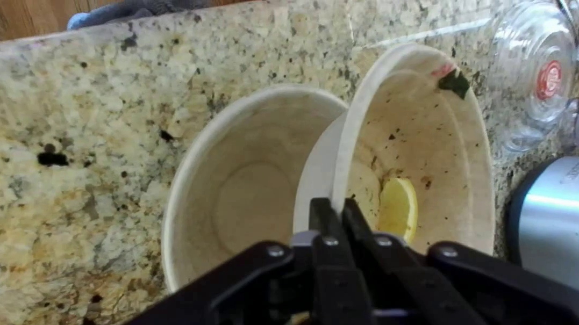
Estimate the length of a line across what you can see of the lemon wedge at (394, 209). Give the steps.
True size ≈ 2.5 cm
Opposite edges: (379, 209), (417, 211)
Apparent size = √((417 − 379)² + (211 − 209)²) = 38 px
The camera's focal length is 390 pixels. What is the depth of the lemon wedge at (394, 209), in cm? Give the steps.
Distance = focal length × true size / apparent size = 390 × 2.5 / 38 = 25.7 cm
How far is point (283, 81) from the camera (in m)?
0.34
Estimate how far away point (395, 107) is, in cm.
24.0
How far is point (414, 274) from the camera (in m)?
0.10
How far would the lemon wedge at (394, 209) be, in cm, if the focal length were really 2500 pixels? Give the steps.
Distance = focal length × true size / apparent size = 2500 × 2.5 / 38 = 164.5 cm
